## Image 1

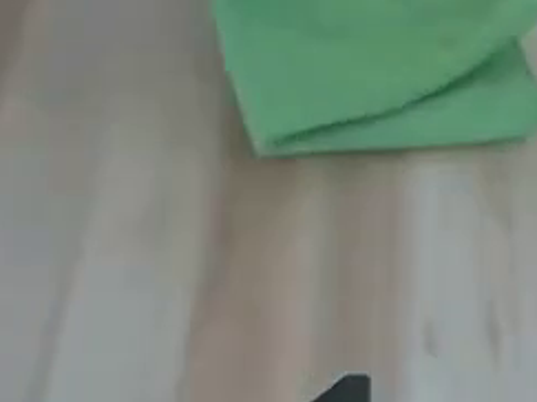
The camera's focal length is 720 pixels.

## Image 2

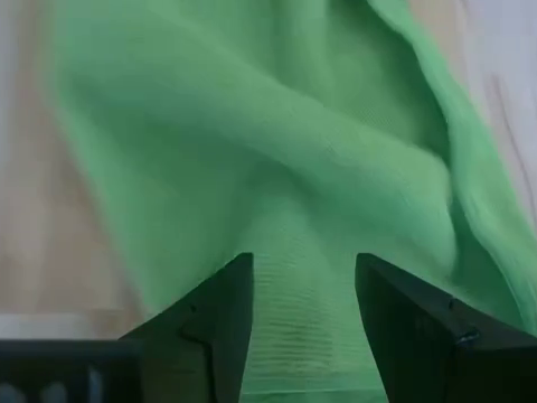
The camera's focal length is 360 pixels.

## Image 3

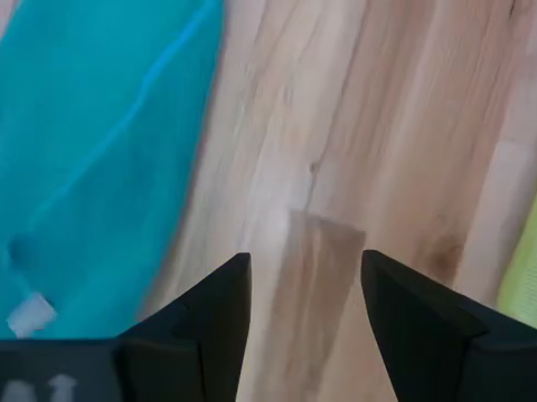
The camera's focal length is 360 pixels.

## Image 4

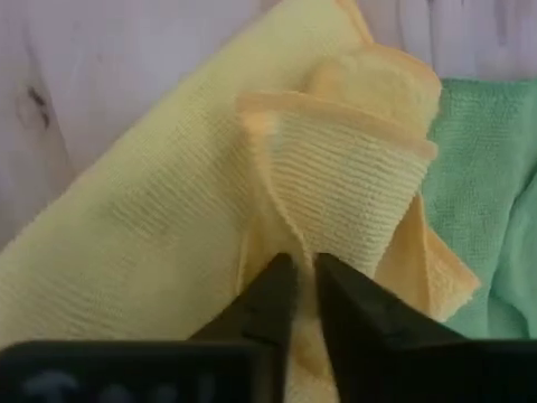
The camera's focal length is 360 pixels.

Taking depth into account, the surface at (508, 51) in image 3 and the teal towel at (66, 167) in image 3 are 24.2 cm apart.
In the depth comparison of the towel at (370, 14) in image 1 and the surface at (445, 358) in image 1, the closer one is the surface at (445, 358) in image 1.
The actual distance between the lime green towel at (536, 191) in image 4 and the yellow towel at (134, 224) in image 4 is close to 19.7 cm.
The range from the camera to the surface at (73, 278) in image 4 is 9.4 cm.
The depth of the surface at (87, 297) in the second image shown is 12.9 cm.
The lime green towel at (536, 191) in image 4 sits 18.7 cm from the camera.
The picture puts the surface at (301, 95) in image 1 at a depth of 30.7 cm.
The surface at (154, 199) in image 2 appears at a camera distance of 13.4 cm.
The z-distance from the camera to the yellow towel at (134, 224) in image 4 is 10.0 cm.
